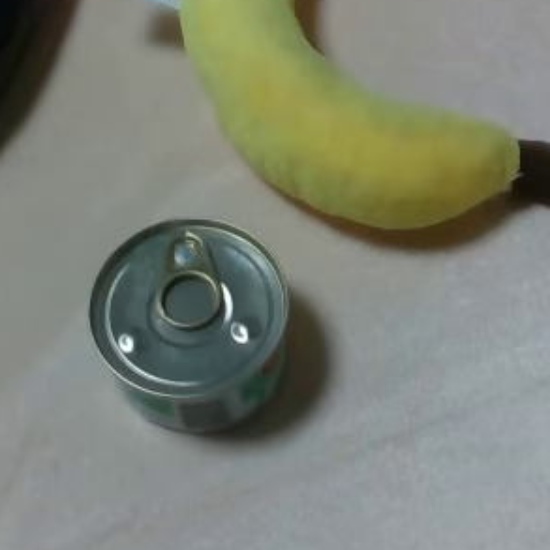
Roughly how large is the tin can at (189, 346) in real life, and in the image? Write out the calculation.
Actual size ≈ 6.7 cm
Edge pixels: (189, 220), (189, 430)
Size in the image = 430 - 220 = 210 px
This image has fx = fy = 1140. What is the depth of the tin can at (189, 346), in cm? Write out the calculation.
Distance = focal length * actual size / size in the image = 1140 * 6.7 / 210 = 36.4 cm
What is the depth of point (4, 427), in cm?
38.1
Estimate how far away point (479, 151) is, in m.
0.381
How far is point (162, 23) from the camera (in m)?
0.475
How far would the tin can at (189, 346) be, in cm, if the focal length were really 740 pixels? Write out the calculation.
Distance = focal length * actual size / size in the image = 740 * 6.7 / 210 = 23.6 cm
